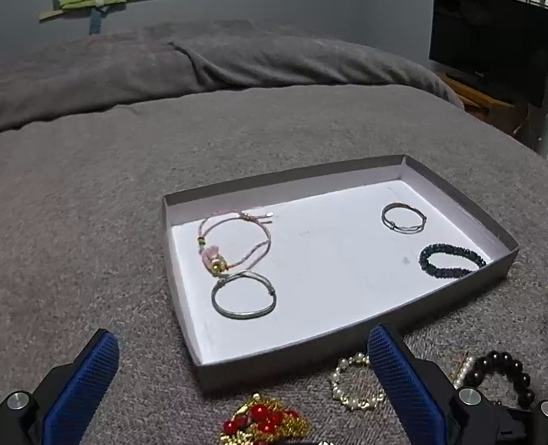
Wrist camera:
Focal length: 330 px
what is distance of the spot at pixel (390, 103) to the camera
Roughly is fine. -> I'd say 27 in.
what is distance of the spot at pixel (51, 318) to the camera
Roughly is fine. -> I'd say 8 in.
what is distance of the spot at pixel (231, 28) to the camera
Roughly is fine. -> I'd say 44 in.
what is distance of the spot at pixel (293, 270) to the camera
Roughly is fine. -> I'd say 11 in.
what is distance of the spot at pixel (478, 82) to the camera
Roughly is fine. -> I'd say 49 in.
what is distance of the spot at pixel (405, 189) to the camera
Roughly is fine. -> I'd say 15 in.
